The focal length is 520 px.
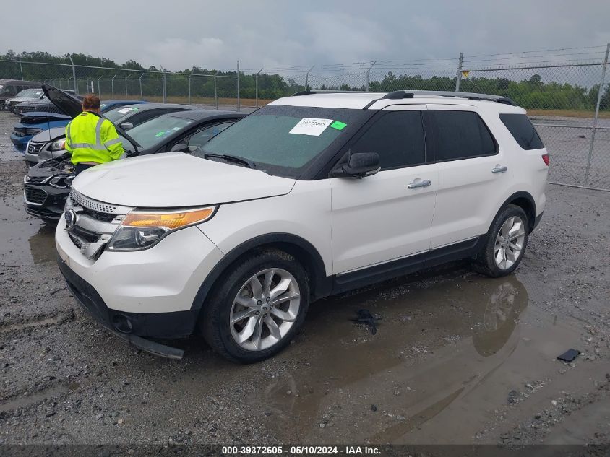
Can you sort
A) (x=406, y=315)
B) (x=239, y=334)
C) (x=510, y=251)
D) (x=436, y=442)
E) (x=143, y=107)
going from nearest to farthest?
(x=436, y=442) → (x=239, y=334) → (x=406, y=315) → (x=510, y=251) → (x=143, y=107)

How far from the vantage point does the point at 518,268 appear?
19.4 ft

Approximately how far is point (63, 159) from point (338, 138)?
4390mm

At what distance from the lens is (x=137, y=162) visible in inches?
168

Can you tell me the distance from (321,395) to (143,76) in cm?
2351

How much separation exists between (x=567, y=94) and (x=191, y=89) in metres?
16.3

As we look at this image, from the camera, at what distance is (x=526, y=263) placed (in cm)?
604

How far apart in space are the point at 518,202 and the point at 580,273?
3.53ft

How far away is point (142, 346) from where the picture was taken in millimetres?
3347

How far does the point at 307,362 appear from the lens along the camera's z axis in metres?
3.75

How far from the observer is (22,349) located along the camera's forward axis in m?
3.79

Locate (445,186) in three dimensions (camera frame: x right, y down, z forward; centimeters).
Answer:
(123, -37, 459)

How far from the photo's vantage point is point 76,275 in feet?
11.4

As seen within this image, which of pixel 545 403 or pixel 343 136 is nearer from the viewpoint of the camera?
pixel 545 403

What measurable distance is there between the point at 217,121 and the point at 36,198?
2.44m

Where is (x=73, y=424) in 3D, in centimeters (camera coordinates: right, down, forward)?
(-132, 112, 299)

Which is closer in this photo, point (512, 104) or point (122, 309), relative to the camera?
point (122, 309)

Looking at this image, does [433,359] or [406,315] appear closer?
[433,359]

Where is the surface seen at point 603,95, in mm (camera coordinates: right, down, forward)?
(5774, -2570, 10144)

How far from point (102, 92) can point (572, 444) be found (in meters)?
28.2

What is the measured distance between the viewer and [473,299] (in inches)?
197

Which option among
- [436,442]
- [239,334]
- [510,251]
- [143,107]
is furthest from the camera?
[143,107]

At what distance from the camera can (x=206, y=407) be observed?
126 inches
